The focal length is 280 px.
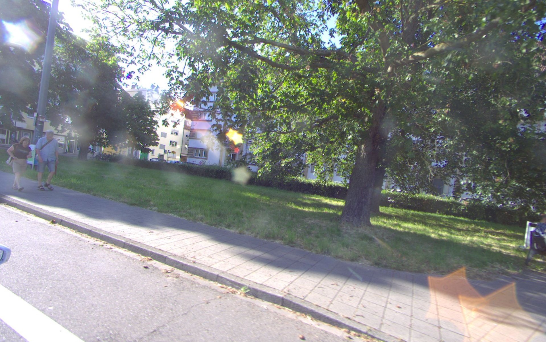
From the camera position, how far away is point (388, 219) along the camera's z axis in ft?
43.6

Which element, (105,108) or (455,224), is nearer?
(455,224)

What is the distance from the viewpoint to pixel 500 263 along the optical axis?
6.31m

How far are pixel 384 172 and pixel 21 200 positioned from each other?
46.9 feet

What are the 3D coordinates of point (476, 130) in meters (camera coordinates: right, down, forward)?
(7.93, -1.83, 11.00)

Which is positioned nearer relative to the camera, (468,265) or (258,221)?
(468,265)

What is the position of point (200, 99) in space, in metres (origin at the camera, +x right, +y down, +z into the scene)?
(-2.01, -2.06, 7.63)

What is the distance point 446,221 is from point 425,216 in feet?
5.98

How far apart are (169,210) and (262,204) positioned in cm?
522

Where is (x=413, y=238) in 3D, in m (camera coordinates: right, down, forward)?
(4.02, 1.65, 8.12)

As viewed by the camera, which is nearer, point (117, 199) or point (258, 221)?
point (258, 221)

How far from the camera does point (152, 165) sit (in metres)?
30.7

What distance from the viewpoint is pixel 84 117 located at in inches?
1000

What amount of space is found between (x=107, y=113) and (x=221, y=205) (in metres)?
20.0

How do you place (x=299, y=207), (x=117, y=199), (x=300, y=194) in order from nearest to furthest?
(x=117, y=199), (x=299, y=207), (x=300, y=194)

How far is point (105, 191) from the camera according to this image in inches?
367

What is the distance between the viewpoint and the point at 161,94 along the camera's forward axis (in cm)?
936

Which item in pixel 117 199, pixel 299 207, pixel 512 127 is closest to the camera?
pixel 512 127

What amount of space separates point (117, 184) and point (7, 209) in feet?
16.8

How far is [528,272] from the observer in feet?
19.6

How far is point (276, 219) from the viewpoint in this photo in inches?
320

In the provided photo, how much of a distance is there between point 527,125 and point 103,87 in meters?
32.1

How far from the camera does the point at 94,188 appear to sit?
9616mm
